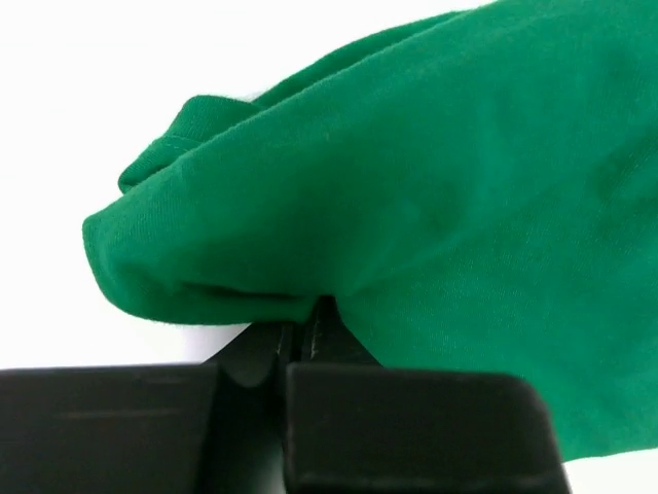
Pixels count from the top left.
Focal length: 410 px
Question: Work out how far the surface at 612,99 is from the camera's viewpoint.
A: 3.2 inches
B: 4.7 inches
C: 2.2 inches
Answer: B

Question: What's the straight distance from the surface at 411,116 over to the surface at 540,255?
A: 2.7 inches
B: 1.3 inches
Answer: A

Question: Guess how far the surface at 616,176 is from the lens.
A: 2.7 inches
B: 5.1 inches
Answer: B

